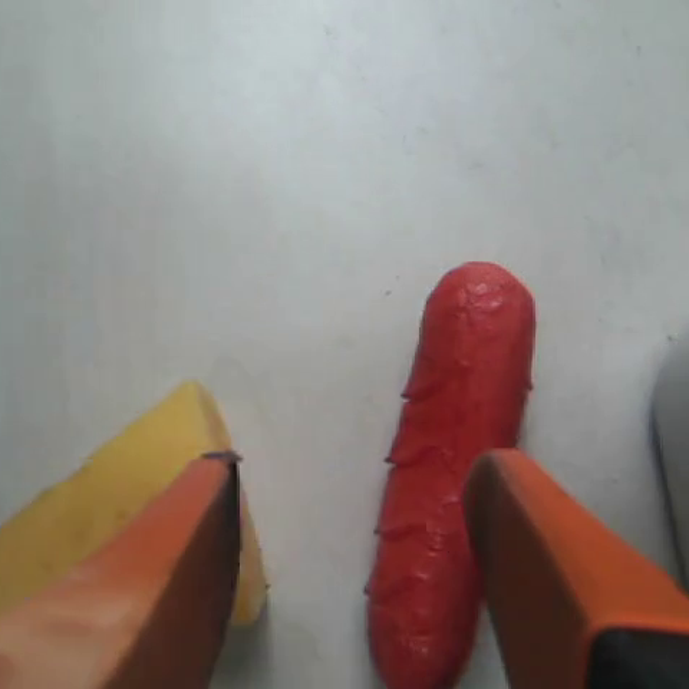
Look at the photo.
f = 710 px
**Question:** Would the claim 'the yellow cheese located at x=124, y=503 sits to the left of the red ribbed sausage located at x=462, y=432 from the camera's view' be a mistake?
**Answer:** No

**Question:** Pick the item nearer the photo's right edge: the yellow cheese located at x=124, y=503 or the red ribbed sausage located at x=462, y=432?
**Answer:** The red ribbed sausage

